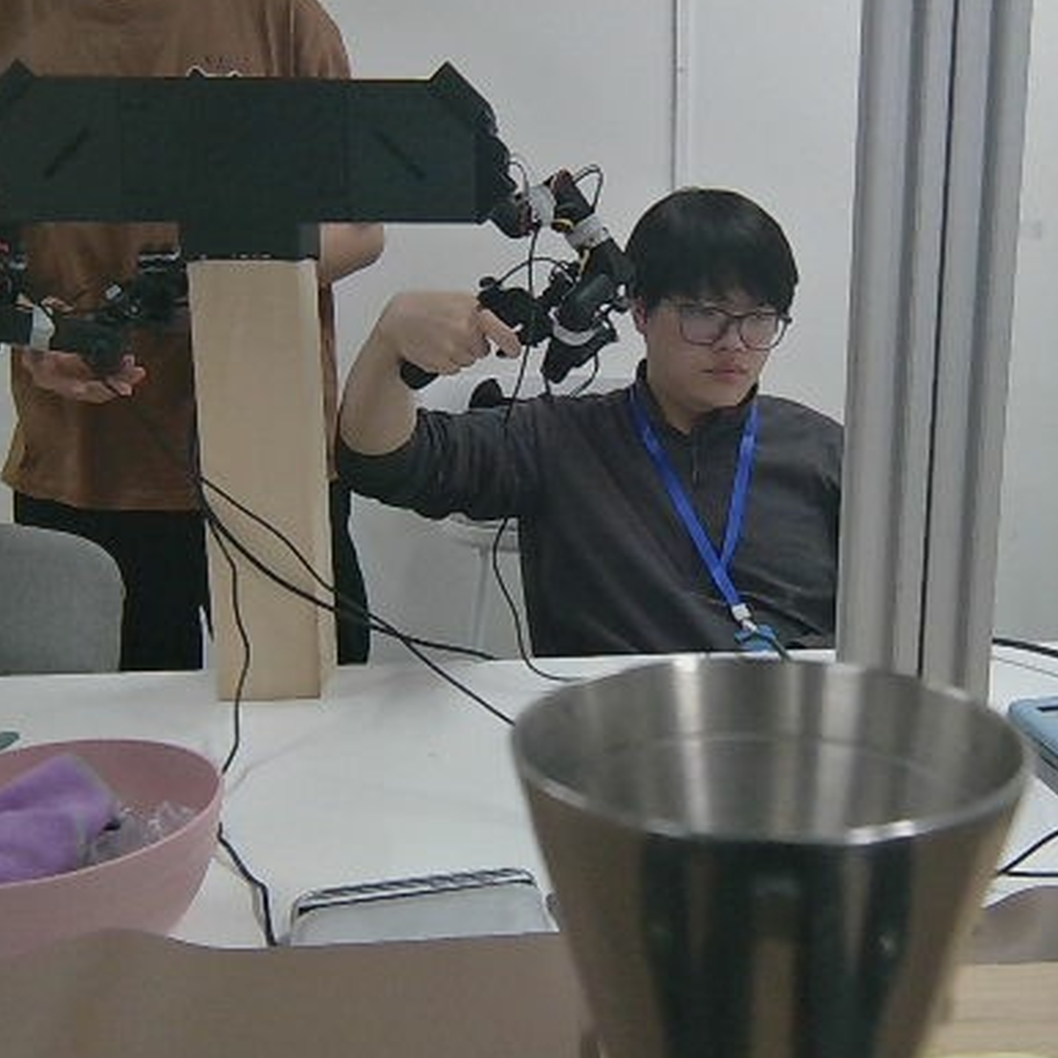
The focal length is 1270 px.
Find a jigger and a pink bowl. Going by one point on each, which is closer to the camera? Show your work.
Jigger: pixel (752, 985), depth: about 13.8 cm
Pink bowl: pixel (143, 889), depth: about 67.4 cm
Depths: 13.8 < 67.4
Closer: jigger
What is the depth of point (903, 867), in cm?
13.8
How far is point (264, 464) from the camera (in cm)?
112.2
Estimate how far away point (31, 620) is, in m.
1.24
